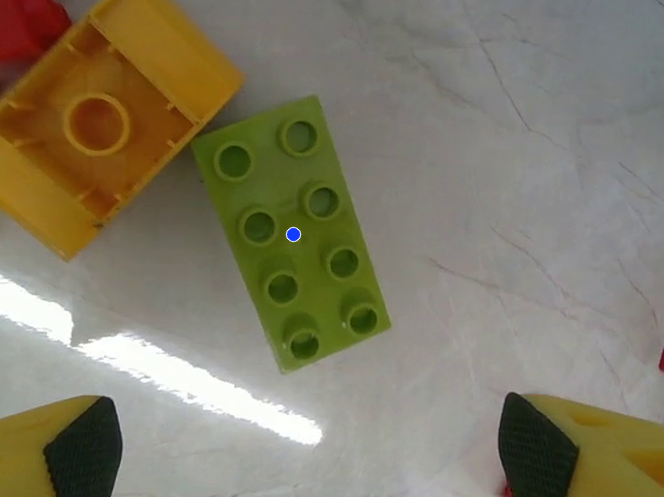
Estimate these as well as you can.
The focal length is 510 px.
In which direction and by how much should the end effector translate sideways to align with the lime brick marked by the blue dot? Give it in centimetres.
0.3 centimeters left.
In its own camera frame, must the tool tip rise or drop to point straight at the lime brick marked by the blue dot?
Up.
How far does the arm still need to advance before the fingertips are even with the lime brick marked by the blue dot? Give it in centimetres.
4.2 centimeters.
